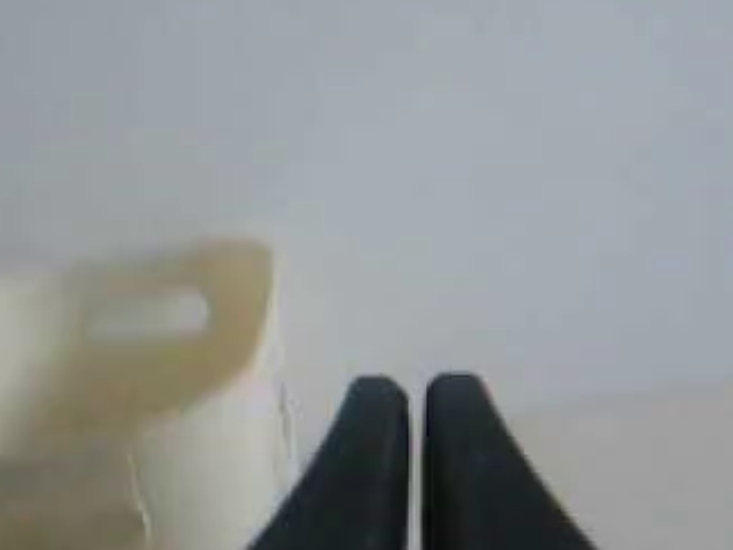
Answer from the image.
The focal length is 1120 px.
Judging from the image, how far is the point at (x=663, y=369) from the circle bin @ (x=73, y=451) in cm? Roughly 40.6 cm
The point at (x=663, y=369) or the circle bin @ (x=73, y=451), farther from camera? The point at (x=663, y=369)
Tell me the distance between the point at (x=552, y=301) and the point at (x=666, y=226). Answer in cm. Roughly 8.5 cm
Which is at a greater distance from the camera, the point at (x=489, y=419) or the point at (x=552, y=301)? The point at (x=552, y=301)
